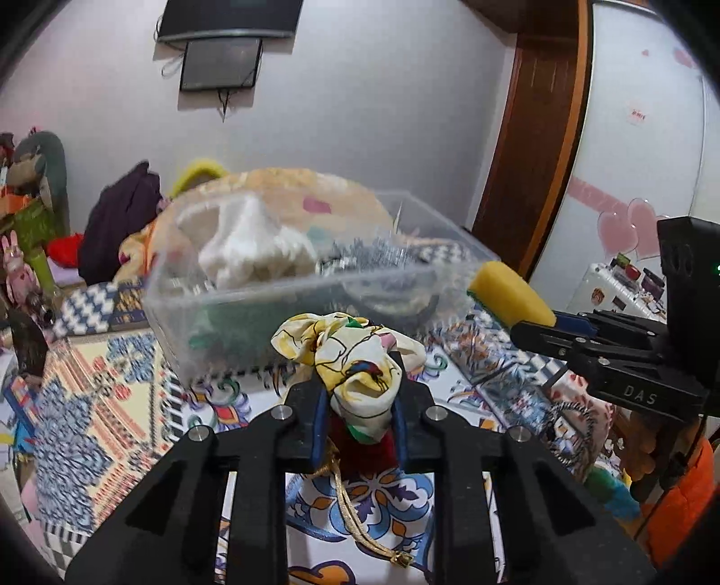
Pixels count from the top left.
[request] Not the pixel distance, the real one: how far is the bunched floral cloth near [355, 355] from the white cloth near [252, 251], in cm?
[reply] 7.6 centimeters.
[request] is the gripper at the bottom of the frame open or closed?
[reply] closed on a bunched cloth
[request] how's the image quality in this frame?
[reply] It's indoors and reasonably lit, but a bit soft and grainy with dark corners.
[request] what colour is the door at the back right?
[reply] dark brown
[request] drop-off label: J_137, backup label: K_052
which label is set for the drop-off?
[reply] J_137
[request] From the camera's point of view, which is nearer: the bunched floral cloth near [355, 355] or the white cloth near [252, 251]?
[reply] The bunched floral cloth.
